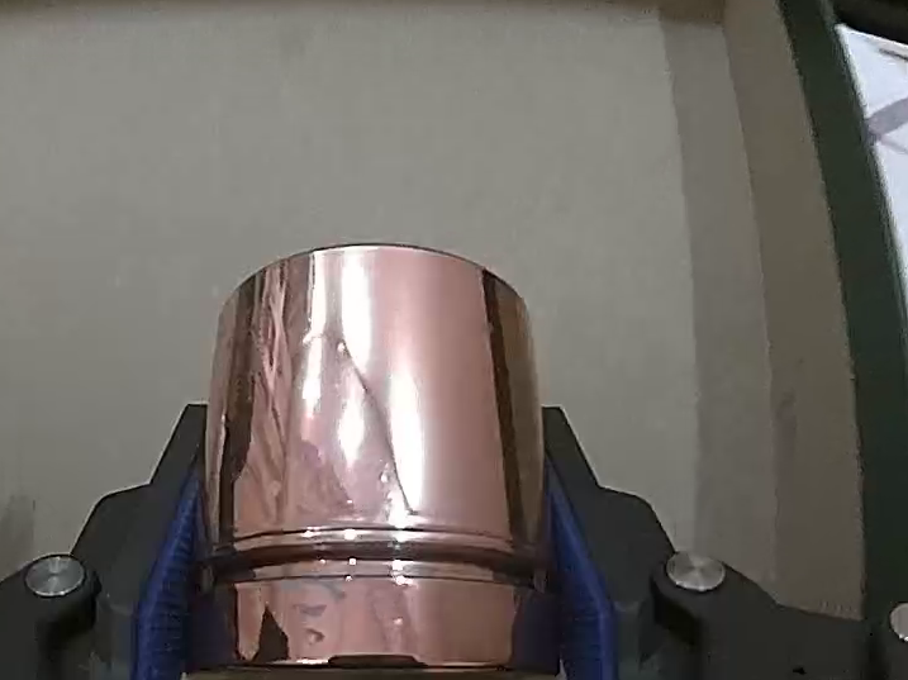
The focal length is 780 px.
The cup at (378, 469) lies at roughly 8.5 centimeters from the camera.
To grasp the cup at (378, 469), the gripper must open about 4.3 centimeters.
